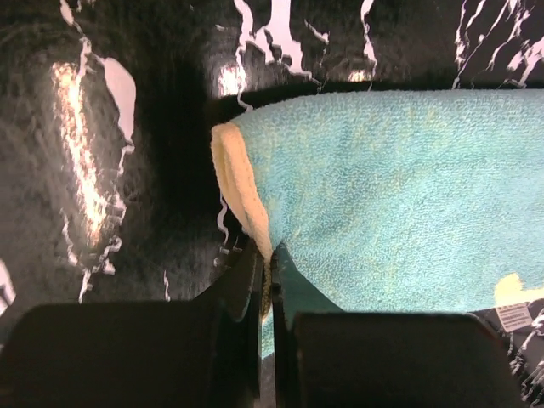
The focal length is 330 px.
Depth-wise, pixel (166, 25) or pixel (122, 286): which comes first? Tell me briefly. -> That's pixel (166, 25).
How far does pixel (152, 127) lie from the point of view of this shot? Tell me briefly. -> Estimated at 11.7 centimetres.
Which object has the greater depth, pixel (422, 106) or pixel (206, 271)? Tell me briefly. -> Pixel (206, 271) is farther.
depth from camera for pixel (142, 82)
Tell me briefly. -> Estimated at 11.0 centimetres.
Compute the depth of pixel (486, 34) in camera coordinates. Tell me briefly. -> I'd estimate 14.0 centimetres.
